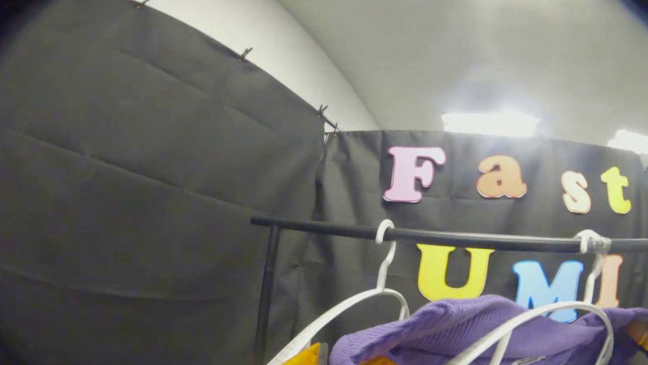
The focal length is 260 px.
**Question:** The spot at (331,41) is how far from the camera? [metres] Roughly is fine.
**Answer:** 2.32 m

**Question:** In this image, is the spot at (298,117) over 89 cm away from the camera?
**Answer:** yes

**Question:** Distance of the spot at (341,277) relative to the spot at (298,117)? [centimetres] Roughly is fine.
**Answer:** 95 cm

